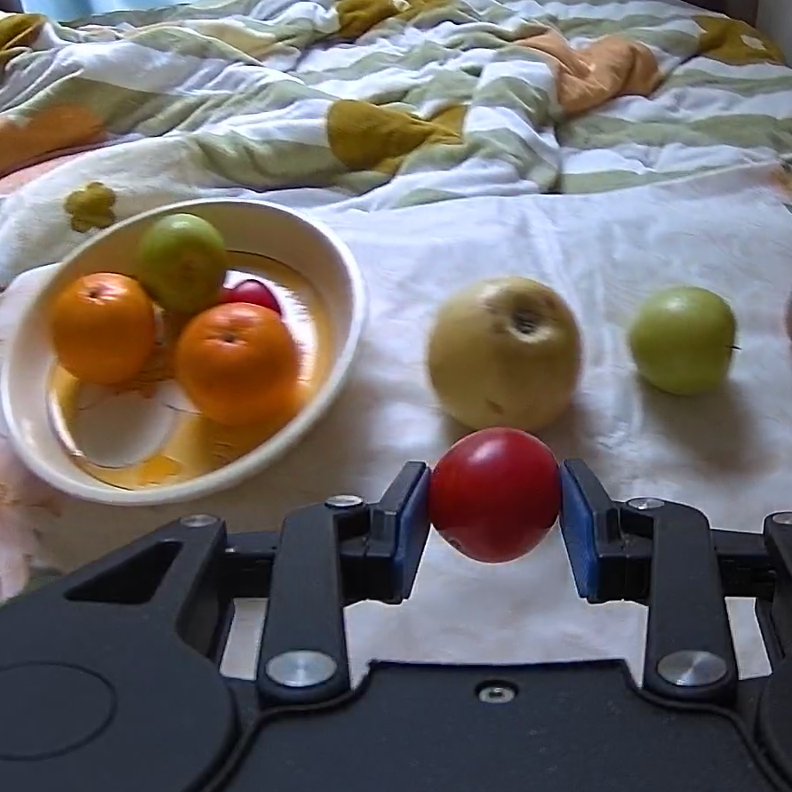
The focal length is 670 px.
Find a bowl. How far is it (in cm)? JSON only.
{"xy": [128, 434], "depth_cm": 27.7}
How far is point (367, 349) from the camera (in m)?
0.328
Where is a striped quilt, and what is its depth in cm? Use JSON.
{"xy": [4, 137], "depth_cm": 67.4}
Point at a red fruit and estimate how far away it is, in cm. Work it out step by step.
Location: (493, 493)
Endpoints: (448, 541), (544, 445)
Apparent size = sqrt((544 - 448)**2 + (541 - 445)**2) = 136 px
Actual size ~ 2.9 cm
Depth = focal length * actual size / apparent size = 670 * 2.9 / 136 = 14.3 cm
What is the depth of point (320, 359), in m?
0.311
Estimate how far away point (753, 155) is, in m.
0.806
